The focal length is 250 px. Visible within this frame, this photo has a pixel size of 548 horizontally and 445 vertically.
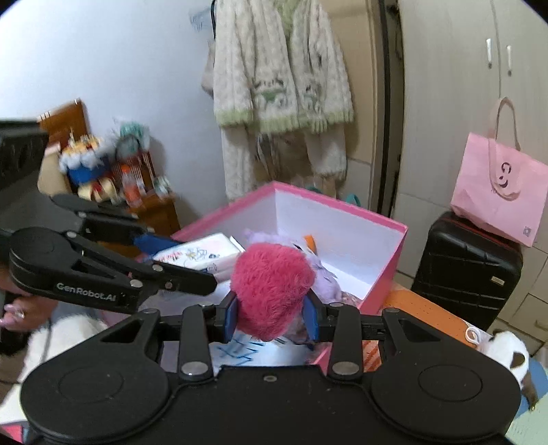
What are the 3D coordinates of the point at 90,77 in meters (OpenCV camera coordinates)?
(-0.882, -0.791, 0.835)

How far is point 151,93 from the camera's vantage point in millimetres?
1075

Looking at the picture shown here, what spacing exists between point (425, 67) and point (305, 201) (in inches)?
29.21

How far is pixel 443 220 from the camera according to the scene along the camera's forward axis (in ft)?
2.26

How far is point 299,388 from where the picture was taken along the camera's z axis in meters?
0.05

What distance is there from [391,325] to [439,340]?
0.064 feet

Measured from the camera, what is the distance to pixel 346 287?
13.27 inches

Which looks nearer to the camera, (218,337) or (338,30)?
(218,337)

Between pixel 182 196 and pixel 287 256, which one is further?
pixel 182 196

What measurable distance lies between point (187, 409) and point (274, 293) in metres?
0.09

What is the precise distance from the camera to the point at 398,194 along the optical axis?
921mm

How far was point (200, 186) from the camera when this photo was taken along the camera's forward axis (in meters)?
1.50

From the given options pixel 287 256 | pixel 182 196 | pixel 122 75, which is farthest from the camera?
pixel 182 196

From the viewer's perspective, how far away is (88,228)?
0.538ft

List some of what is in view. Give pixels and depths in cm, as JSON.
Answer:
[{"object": "cream knitted garment", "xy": [281, 68], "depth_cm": 74.3}, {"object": "wipes", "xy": [202, 257], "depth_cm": 19.2}, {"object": "black suitcase", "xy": [465, 267], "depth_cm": 60.1}, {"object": "pink fluffy toy", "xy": [270, 287], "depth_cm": 13.2}]

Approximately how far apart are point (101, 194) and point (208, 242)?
3.429 ft

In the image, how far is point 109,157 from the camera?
0.98 m

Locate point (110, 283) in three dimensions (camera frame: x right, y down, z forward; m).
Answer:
(-0.080, 0.023, 0.110)
